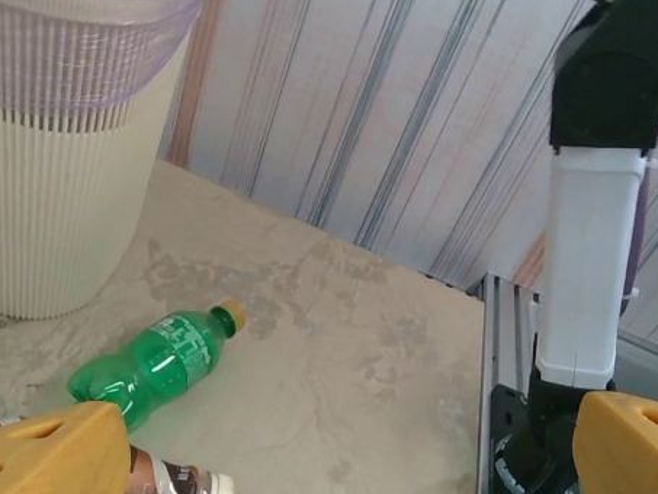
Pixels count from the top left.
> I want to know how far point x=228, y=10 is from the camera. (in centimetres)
roughly 69.7 cm
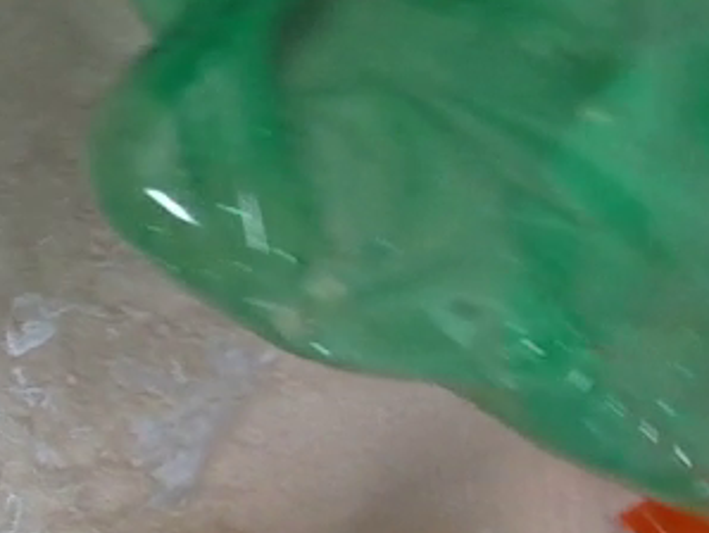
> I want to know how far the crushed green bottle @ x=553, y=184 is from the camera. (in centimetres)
roughly 7.3 cm
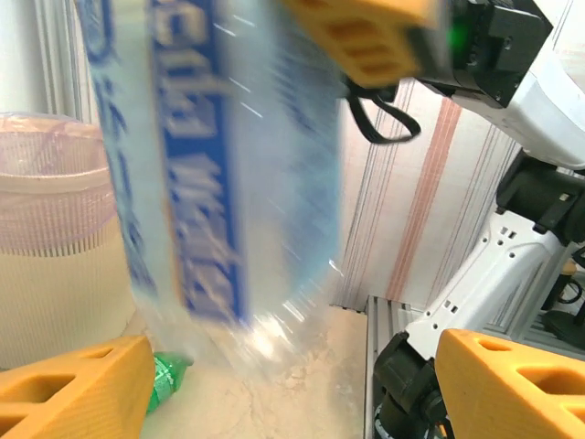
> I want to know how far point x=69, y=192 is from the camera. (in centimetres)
roughly 37.6 cm
